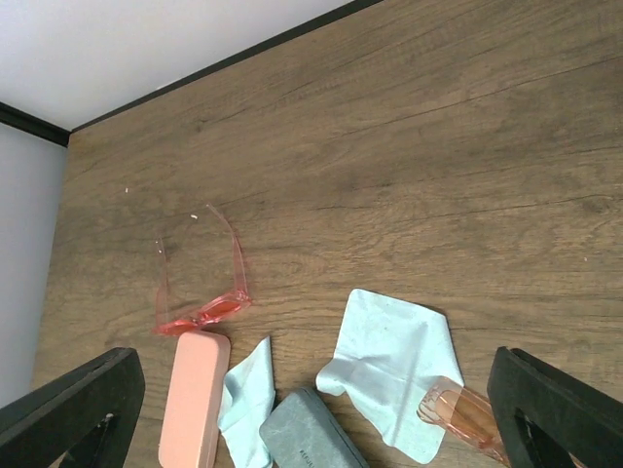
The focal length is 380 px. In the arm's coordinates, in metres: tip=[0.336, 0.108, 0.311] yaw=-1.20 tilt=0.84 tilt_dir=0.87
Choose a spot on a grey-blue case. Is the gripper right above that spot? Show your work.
Grey-blue case: at (302, 434)
Spot straight below the gripper: (470, 349)
Gap right in the image ≈ -0.159 m
Gap up in the image ≈ -0.081 m
Image right, in the arm's axes = (cos(yaw), sin(yaw)) = (cos(-1.20), sin(-1.20)) = (0.362, -0.932)
Image up, in the arm's axes = (-sin(yaw), cos(yaw)) = (0.932, 0.362)
Move = gap right * image right + gap up * image up = -0.159 * (0.362, -0.932) + (-0.081) * (0.932, 0.362) = (-0.133, 0.119) m
Goal = tip + move = (0.336, 0.108) + (-0.133, 0.119) = (0.203, 0.227) m
Distance to move = sqrt((-0.133)^2 + 0.119^2) = 0.178 m
Lined up (within 0.02 m)? 0.178 >= 0.02, so no
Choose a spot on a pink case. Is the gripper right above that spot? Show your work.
Pink case: at (189, 436)
Spot straight below the gripper: (470, 349)
Gap right in the image ≈ -0.317 m
Gap up in the image ≈ -0.101 m
Image right, in the arm's axes = (cos(yaw), sin(yaw)) = (cos(-1.20), sin(-1.20)) = (0.362, -0.932)
Image up, in the arm's axes = (-sin(yaw), cos(yaw)) = (0.932, 0.362)
Move = gap right * image right + gap up * image up = -0.317 * (0.362, -0.932) + (-0.101) * (0.932, 0.362) = (-0.209, 0.259) m
Goal = tip + move = (0.336, 0.108) + (-0.209, 0.259) = (0.127, 0.367) m
Distance to move = sqrt((-0.209)^2 + 0.259^2) = 0.333 m
Lined up (within 0.02 m)? 0.333 >= 0.02, so no
